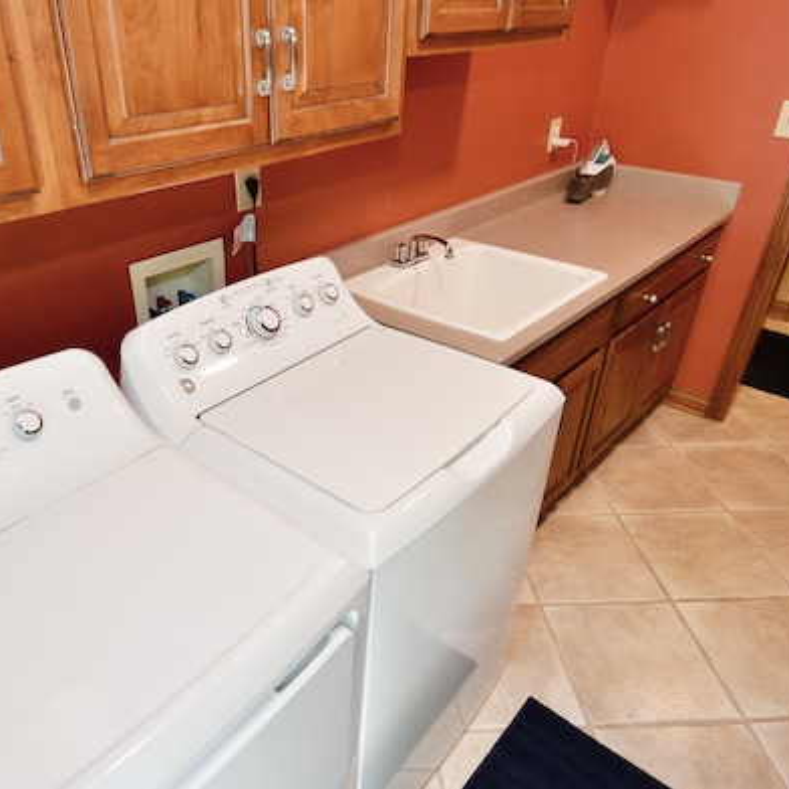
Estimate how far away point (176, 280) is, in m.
1.536
